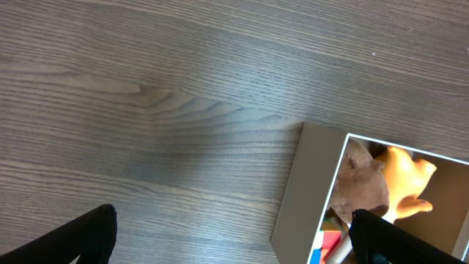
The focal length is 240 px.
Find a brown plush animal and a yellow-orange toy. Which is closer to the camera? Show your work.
Brown plush animal: at (360, 193), depth ~ 23.8 cm
Yellow-orange toy: at (407, 174), depth ~ 29.1 cm
Compare the depths: 23.8 < 29.1
Closer: brown plush animal
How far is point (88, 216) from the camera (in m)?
0.079
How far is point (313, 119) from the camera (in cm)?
33.3
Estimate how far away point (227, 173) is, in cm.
32.9
